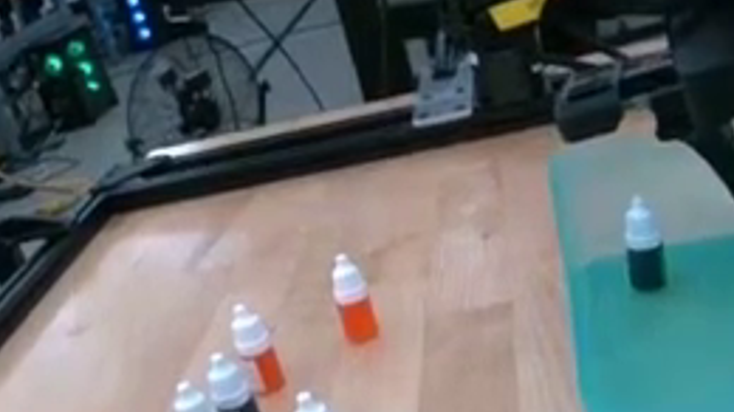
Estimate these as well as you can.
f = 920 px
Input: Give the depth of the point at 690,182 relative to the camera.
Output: The depth is 48.9 centimetres.
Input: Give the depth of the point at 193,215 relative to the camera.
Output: The depth is 77.4 centimetres.
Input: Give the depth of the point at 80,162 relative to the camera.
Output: The depth is 408.0 centimetres.
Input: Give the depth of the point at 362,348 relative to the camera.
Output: The depth is 49.3 centimetres.
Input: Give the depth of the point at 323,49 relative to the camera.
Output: The depth is 360.9 centimetres.
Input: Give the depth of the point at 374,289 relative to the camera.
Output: The depth is 55.6 centimetres.
